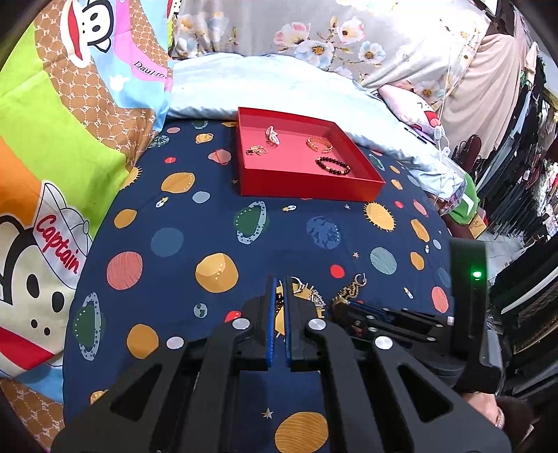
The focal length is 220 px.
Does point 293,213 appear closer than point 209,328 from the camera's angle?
No

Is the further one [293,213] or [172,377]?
[293,213]

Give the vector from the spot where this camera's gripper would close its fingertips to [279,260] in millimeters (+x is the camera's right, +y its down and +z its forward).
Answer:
(0, 5, 118)

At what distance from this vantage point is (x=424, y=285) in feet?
0.91

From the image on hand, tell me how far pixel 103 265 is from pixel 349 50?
54.70 inches

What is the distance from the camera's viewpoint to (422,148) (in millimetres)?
708

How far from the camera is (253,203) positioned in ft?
0.97

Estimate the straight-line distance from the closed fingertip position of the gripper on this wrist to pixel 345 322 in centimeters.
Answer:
10.1

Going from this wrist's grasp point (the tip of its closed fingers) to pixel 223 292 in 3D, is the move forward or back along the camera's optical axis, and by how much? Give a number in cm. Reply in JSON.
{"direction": "forward", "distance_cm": 7.6}

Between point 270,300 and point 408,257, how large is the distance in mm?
303

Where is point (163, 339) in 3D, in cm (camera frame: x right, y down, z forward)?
(-10.8, 10.5, 15.8)

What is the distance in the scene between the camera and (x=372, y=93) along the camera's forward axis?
3.484ft

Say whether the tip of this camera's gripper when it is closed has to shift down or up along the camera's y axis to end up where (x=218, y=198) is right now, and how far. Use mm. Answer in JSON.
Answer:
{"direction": "up", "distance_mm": 73}

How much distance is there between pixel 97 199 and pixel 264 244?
23.3 centimetres

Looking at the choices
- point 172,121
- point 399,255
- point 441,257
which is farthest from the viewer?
point 172,121

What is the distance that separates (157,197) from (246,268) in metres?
0.16

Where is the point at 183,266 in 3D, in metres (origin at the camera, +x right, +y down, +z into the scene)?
(-0.103, 0.043, 0.211)

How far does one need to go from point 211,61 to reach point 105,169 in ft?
2.78

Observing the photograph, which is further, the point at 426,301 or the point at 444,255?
the point at 444,255

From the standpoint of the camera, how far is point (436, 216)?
42.6 centimetres

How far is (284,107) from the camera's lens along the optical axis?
1.619 feet

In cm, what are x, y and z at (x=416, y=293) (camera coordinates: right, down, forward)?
(20.6, 10.1, 26.3)

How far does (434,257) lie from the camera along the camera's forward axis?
325 mm

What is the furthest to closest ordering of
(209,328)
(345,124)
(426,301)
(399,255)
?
1. (345,124)
2. (399,255)
3. (426,301)
4. (209,328)

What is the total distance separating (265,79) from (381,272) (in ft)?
2.48

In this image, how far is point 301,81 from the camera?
787 millimetres

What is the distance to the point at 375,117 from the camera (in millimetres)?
750
